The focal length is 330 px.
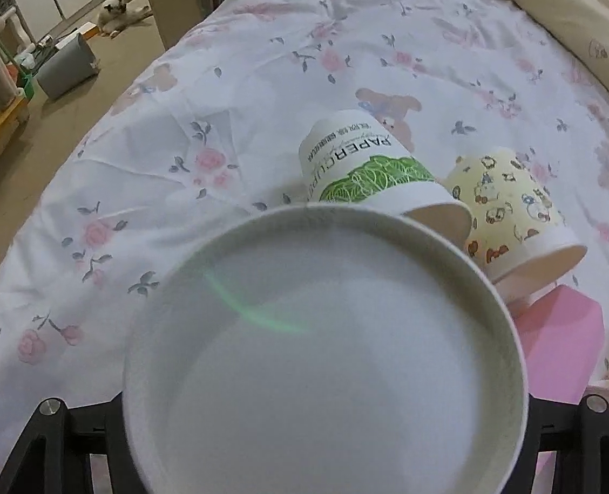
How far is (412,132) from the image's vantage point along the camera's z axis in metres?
0.22

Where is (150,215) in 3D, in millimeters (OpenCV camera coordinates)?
(-96, -19, 191)

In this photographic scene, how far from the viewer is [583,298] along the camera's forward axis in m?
0.12

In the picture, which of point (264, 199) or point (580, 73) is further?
point (580, 73)

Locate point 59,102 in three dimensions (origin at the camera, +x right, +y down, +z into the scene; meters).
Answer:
(-1.033, -0.590, 1.009)

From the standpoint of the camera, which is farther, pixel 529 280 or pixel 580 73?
pixel 580 73

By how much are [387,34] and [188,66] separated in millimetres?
193

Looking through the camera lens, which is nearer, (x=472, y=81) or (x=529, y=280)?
(x=529, y=280)

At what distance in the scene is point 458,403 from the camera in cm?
6.1

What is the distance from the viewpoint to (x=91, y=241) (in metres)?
0.18

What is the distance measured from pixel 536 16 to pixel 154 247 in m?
0.58

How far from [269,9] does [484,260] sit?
324 millimetres

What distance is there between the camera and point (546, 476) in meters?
0.12

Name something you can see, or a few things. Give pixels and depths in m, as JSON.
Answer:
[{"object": "green-print paper cup", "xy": [367, 177], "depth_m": 0.131}, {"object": "pink block", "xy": [562, 344], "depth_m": 0.111}, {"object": "yellow cartoon cup", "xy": [513, 209], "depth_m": 0.131}]

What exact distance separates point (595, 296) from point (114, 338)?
12.21 inches

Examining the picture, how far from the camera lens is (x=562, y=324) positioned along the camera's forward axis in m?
0.12

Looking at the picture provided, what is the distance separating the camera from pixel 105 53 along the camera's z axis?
113.2 cm

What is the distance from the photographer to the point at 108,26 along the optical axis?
120.4 cm
